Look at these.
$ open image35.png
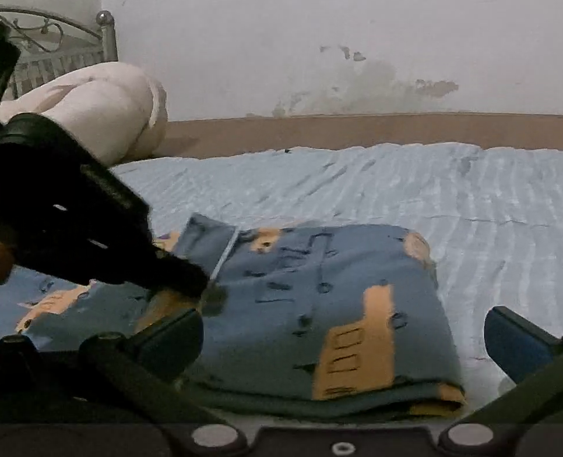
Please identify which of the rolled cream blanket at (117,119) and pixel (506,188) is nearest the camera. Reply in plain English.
The closer one is pixel (506,188).

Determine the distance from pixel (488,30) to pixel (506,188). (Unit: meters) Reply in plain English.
They're about 1.046 metres apart.

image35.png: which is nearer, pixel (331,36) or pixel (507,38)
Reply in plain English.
Pixel (507,38) is the nearer one.

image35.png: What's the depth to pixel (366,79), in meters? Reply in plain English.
Around 1.447 metres.

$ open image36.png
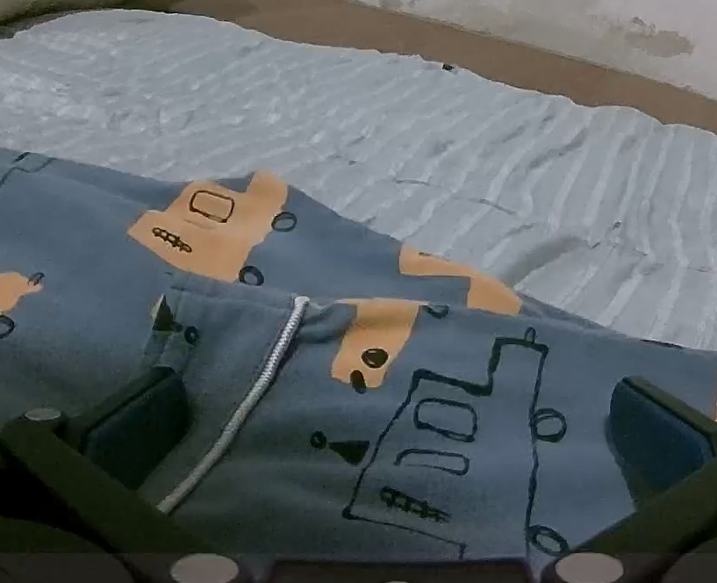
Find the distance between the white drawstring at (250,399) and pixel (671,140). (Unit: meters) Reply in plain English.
That's roughly 0.418 metres.

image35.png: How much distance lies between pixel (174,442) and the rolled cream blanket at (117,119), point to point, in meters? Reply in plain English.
1.001 metres

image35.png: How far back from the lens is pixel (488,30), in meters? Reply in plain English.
Estimated at 1.188 metres.

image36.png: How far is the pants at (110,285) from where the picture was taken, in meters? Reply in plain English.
The depth is 0.189 metres.

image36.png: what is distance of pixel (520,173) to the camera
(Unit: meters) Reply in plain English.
It's 0.365 metres away.

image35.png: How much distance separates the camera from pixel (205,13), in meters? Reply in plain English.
Maybe 1.624 metres.

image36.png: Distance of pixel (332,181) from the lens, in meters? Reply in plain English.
Looks like 0.315 metres.

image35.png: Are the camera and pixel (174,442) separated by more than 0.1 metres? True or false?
False

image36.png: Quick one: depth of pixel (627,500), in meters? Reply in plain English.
About 0.144 metres from the camera.

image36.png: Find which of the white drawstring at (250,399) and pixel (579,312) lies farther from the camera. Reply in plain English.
I'd go with pixel (579,312).

